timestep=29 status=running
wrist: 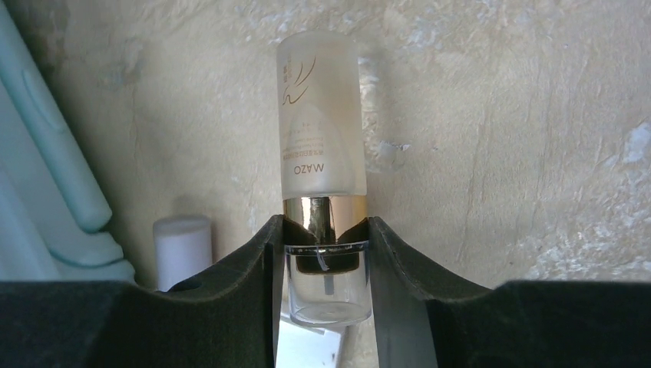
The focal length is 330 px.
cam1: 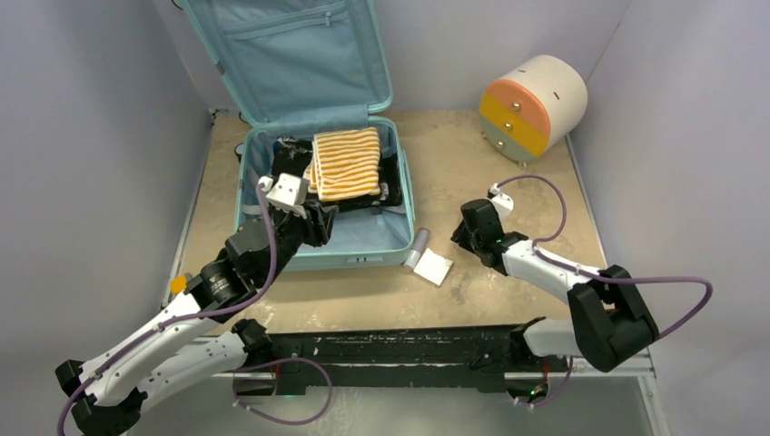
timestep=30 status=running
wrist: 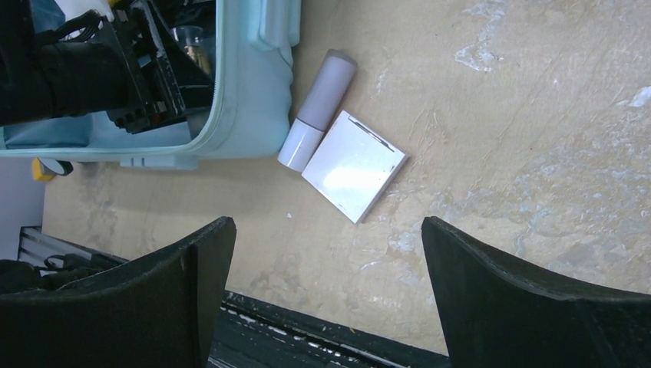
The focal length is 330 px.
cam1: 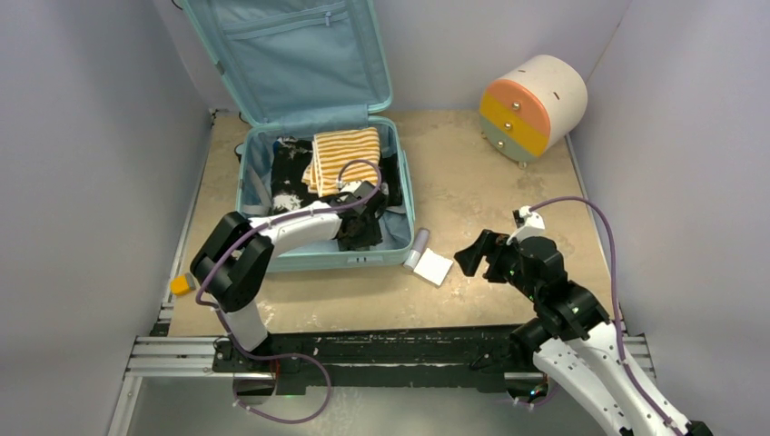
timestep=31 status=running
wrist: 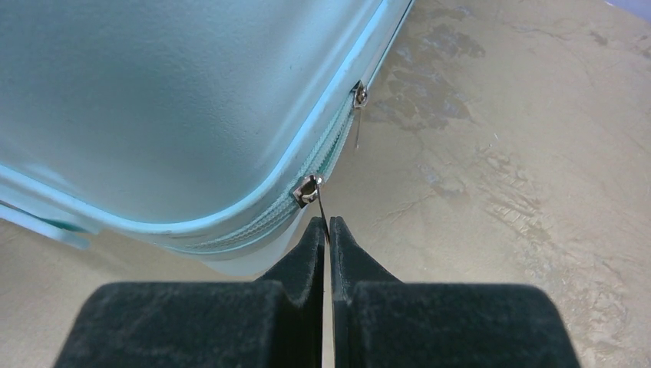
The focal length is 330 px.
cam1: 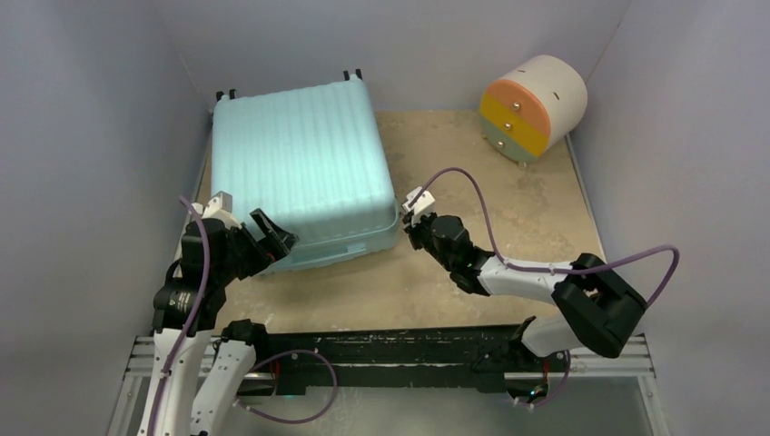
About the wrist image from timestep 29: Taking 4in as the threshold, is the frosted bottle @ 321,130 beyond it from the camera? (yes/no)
Yes

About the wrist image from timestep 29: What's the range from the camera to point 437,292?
3in

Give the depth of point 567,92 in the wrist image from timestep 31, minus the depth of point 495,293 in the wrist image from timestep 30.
10in

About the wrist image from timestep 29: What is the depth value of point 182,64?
8in

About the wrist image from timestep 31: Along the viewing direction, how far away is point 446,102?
12in

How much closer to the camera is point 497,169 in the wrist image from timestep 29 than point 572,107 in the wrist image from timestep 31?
7in

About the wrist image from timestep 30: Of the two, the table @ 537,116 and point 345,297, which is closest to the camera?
The table @ 537,116

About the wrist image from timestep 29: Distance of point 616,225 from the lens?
6in

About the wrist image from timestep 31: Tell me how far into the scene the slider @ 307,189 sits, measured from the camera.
5in

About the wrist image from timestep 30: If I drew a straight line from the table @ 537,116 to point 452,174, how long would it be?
3in

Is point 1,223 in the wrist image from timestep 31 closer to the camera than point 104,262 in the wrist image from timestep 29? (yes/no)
No

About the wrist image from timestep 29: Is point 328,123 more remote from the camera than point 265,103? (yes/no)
No

